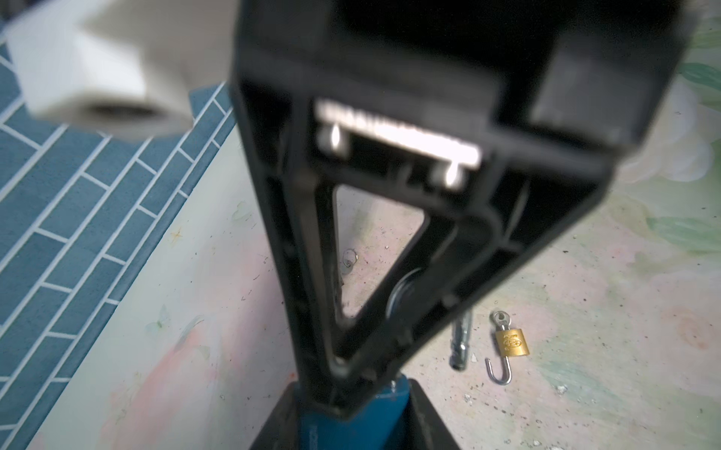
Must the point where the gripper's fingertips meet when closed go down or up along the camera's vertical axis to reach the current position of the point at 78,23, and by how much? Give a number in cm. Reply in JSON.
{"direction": "up", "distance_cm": 9.4}

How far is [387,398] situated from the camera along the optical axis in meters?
0.079

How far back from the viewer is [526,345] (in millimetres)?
211

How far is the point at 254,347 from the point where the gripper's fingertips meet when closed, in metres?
0.250

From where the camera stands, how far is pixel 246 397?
0.929ft

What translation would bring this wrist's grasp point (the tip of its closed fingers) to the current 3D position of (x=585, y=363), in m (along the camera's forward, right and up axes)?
(0.107, 0.188, -0.036)

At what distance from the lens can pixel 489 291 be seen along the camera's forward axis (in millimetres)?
53

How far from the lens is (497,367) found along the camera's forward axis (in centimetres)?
21.9

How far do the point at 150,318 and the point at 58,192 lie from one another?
0.209m

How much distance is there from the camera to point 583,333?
20.9cm

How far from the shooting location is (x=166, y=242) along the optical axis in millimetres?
451

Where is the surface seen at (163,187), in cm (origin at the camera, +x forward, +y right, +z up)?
(47.5, -35.2, 10.4)

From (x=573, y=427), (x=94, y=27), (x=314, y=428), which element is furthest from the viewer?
(x=573, y=427)

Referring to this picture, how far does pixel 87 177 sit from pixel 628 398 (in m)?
0.667

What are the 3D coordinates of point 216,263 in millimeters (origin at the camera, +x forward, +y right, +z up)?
(387, -206, -25)

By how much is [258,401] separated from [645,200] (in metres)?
0.426

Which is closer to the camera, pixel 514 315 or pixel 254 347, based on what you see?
pixel 514 315

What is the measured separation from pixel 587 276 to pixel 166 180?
630 mm

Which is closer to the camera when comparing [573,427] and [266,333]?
[573,427]

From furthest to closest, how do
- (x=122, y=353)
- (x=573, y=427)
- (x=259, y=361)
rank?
1. (x=122, y=353)
2. (x=259, y=361)
3. (x=573, y=427)

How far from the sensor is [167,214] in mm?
490

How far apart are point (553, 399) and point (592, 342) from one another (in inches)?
2.15

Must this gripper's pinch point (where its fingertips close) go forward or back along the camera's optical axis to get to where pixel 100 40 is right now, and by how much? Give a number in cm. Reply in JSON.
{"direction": "back", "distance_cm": 4.1}

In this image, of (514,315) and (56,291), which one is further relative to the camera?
(56,291)

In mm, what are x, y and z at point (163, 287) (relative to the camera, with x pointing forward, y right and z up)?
(405, -299, -61)

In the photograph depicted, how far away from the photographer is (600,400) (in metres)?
0.189

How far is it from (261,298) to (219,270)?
98mm
